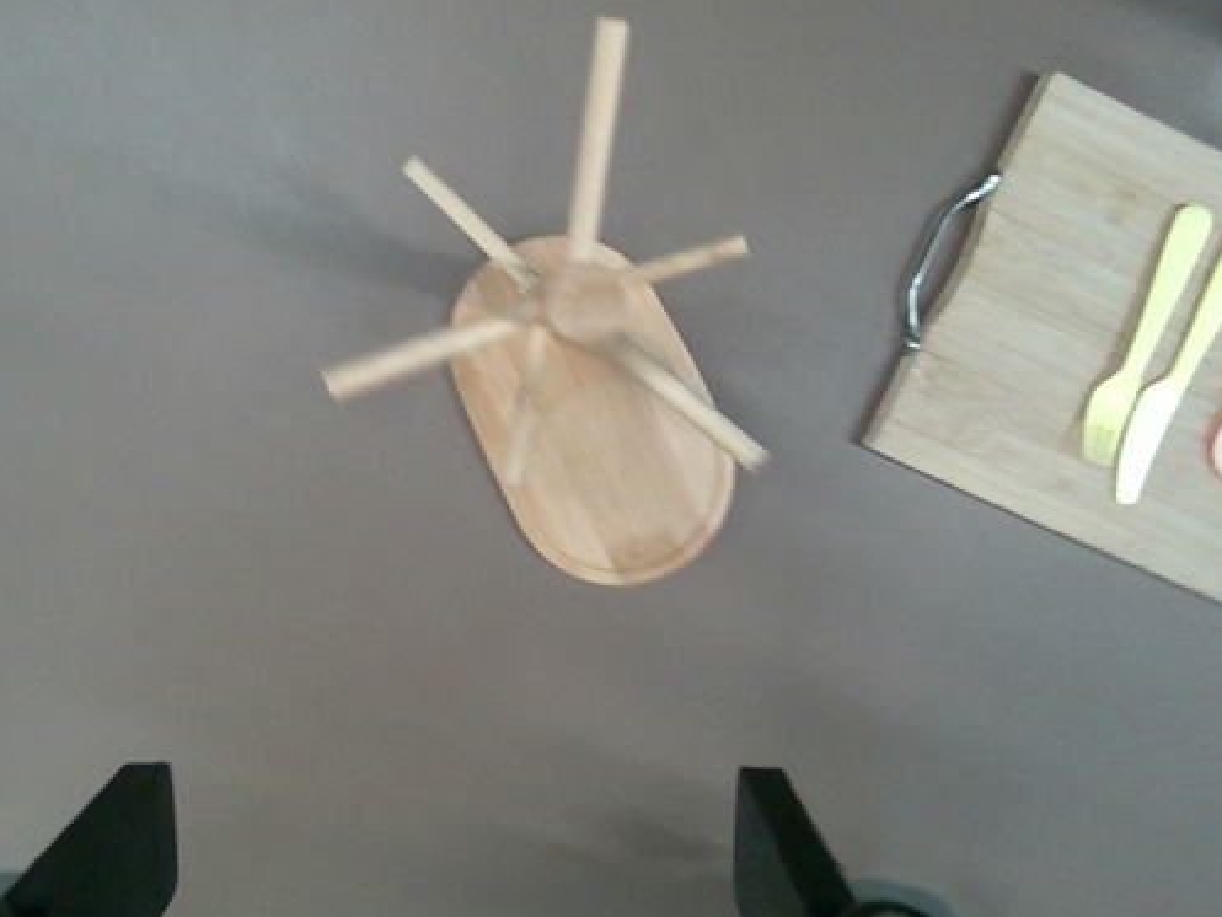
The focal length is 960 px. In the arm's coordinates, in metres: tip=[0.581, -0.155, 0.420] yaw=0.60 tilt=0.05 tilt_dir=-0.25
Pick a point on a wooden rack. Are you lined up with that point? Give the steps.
Wooden rack: at (591, 426)
Where the gripper would land: (473, 473)
Offset right in the picture ≈ 0.072 m
Offset up in the picture ≈ 0.029 m
Picture right, in the arm's axes = (cos(yaw), sin(yaw)) = (cos(0.60), sin(0.60)) = (0.825, 0.565)
Picture up, in the arm's axes = (-sin(yaw), cos(yaw)) = (-0.565, 0.825)
Move = offset right * picture right + offset up * picture up = 0.072 * (0.825, 0.565) + 0.029 * (-0.565, 0.825) = (0.043, 0.065) m
Goal = tip + move = (0.581, -0.155) + (0.043, 0.065) = (0.624, -0.090) m
Distance to move = sqrt(0.043^2 + 0.065^2) = 0.078 m
Lined up (within 0.02 m)? 0.078 >= 0.02, so no
